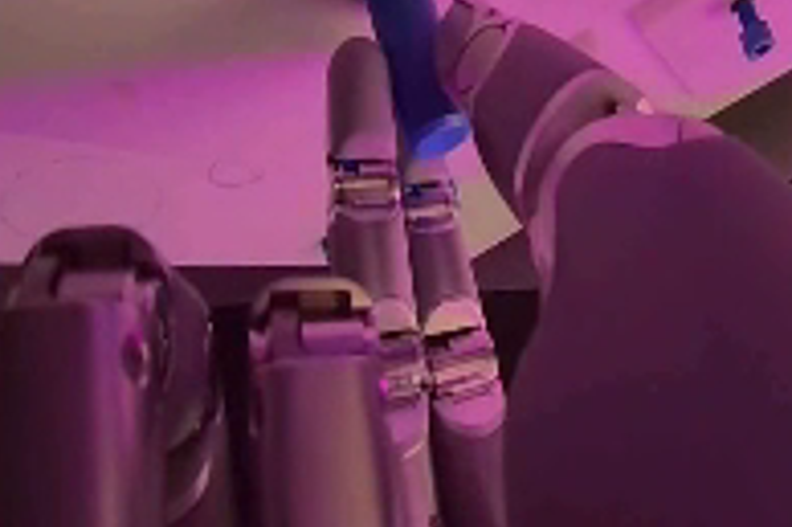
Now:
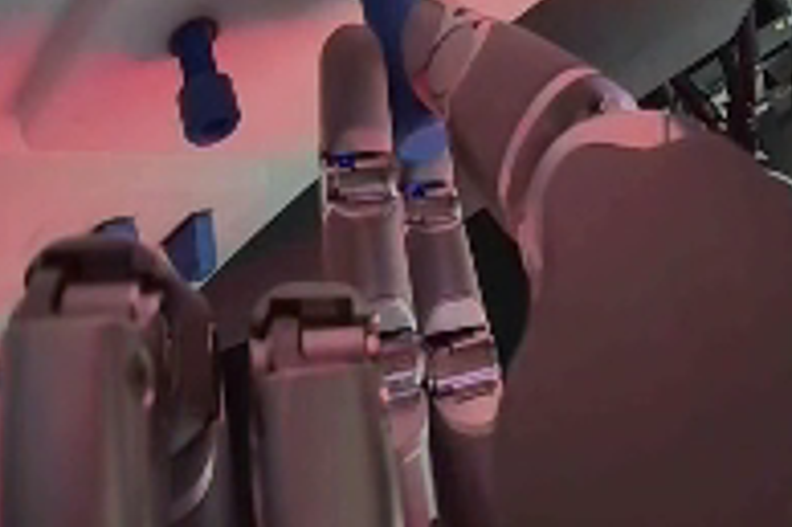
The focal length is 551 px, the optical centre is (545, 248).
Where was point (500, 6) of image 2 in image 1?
out of view
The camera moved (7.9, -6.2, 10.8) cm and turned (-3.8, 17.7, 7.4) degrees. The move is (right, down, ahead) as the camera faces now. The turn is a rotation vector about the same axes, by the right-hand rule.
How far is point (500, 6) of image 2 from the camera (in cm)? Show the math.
Match in image 1: out of view, so can't triangulate
Depth by eye ≈ 20.4 cm
